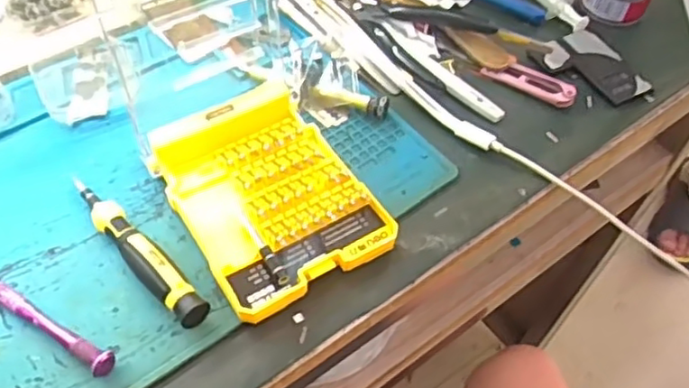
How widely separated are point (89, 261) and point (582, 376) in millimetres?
1001

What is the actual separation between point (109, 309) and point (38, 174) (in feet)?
0.364

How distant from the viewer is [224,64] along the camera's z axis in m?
0.471

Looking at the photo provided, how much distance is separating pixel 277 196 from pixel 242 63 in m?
0.124

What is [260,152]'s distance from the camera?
16.21 inches

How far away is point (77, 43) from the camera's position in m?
0.488

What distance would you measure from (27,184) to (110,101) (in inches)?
3.14

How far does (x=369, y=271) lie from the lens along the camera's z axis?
0.386 meters

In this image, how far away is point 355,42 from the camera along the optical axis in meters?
0.488

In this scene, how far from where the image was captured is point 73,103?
44.6 cm

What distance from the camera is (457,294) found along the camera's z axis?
1.767 ft

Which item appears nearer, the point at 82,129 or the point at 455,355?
the point at 82,129

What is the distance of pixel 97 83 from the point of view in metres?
0.457

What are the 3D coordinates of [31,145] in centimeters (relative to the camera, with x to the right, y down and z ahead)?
(-20.4, -3.1, 42.7)

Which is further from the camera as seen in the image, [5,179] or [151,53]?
[151,53]

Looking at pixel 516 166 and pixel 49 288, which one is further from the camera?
pixel 516 166

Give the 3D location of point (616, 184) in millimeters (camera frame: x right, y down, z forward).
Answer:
(265, -9, 638)

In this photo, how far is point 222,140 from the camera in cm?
41.7

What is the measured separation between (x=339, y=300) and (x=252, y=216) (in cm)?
7.1

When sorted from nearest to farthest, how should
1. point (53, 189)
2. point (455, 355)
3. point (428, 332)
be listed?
point (53, 189) < point (428, 332) < point (455, 355)

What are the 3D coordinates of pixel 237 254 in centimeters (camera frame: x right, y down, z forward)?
(-6.0, 3.4, 36.9)

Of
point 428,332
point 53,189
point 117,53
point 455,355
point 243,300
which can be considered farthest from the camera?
point 455,355

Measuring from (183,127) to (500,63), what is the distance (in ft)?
0.767
